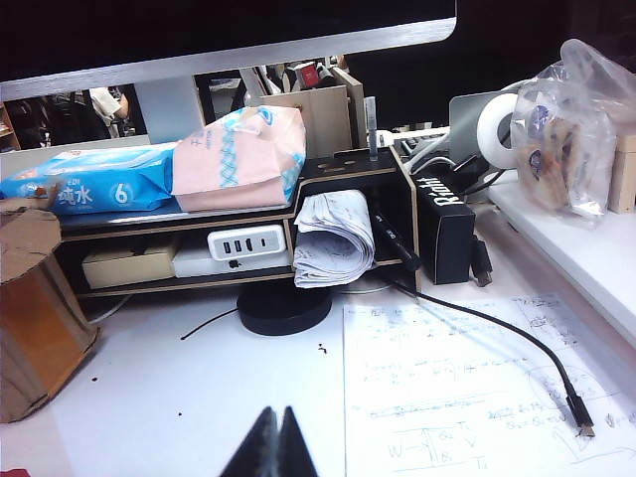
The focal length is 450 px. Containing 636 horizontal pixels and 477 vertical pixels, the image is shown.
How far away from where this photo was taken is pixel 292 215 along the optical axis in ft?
1.468

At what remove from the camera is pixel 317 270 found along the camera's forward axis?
435mm

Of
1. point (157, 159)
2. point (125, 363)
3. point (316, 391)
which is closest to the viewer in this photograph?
point (316, 391)

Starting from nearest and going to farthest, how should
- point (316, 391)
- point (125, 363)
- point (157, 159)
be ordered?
point (316, 391) → point (125, 363) → point (157, 159)

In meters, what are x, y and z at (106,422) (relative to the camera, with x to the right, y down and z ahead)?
(-0.173, 0.148, 0.362)

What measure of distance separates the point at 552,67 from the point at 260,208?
34.7cm

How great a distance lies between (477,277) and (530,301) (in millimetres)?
60

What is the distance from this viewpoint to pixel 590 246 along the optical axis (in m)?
0.425

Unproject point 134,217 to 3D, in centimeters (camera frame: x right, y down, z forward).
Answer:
(-18.9, -2.0, 45.3)

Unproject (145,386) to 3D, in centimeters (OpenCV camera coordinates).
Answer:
(-15.6, 13.1, 39.9)

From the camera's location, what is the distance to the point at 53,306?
1.296 ft

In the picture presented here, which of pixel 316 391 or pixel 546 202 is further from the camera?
pixel 546 202

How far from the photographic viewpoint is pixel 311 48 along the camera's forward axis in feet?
1.455

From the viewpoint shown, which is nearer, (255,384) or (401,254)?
(255,384)

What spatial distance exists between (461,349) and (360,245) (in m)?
0.127

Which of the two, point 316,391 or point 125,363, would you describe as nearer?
point 316,391

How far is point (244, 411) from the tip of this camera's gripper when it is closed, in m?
0.283

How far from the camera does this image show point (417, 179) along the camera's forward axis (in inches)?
23.49

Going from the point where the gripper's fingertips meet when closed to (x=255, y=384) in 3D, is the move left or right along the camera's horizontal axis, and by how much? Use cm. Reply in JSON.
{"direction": "left", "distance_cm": 4.8}

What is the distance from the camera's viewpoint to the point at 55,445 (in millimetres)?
345

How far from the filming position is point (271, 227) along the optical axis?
1.494 feet

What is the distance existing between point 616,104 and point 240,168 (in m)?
0.355

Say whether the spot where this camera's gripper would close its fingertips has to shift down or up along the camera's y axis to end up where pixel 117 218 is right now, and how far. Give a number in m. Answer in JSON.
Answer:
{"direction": "up", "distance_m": 0.056}

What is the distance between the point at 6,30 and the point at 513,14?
27.77 inches

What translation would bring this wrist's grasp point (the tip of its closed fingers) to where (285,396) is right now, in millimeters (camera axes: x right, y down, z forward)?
(-22, 91, 270)

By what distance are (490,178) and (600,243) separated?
20.7 cm

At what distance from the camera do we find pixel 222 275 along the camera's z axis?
48.5cm
